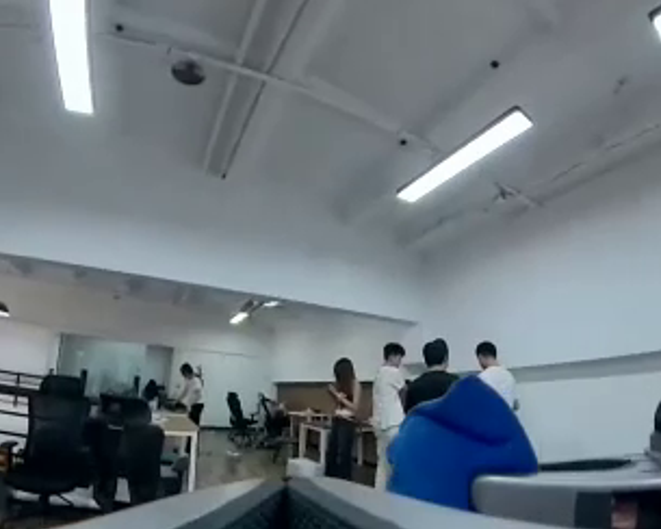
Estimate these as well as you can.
- how much farther the spot at pixel column 313, row 341 is than the spot at pixel column 92, row 178: 354 centimetres
- viewer distance to the spot at pixel column 128, row 87: 256 centimetres
- measured depth of the spot at pixel column 373, row 295: 410 centimetres
- range to the spot at pixel column 549, row 274: 320 centimetres
- farther object (the spot at pixel column 263, row 356 | the spot at pixel column 250, row 61): the spot at pixel column 263, row 356
